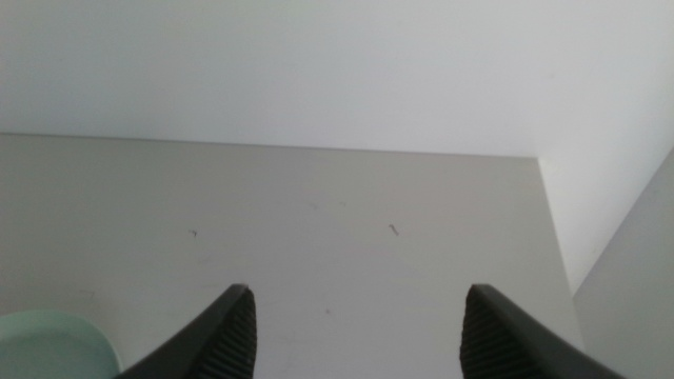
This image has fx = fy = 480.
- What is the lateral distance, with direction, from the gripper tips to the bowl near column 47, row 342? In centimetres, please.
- left by 26.5 centimetres
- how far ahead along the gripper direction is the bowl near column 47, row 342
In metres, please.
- approx. 0.250 metres
